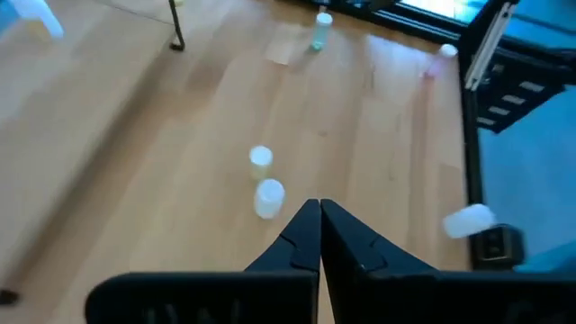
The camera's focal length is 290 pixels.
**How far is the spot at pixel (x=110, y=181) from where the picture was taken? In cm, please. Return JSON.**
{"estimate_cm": 37.2}

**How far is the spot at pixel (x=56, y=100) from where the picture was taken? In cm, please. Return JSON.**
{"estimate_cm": 36.2}

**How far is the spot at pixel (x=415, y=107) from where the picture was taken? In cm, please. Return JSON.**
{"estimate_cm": 51.8}

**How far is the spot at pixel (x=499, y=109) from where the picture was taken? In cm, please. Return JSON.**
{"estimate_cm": 73.5}

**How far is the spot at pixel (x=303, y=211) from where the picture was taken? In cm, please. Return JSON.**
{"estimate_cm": 9.2}

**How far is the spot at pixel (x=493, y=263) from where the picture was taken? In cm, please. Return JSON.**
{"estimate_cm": 37.5}

